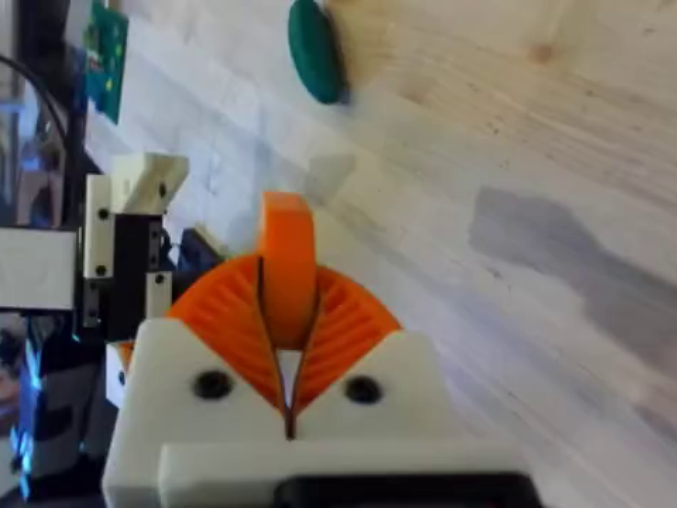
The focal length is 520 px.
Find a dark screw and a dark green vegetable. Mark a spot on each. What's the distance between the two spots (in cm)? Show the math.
Dark screw: at (212, 387), depth ≈ 14.5 cm
Dark green vegetable: at (312, 35), depth ≈ 41.3 cm
Offset across the image ≈ 21.3 cm
Depth offset = 41.3 − 14.5 = 26.8 cm
Total distance = √(offset across the image² + depth offset²) = √(21.3² + 26.8²) = 34.2 cm
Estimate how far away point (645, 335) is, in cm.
26.4
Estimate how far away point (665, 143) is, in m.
0.25
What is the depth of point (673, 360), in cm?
25.6
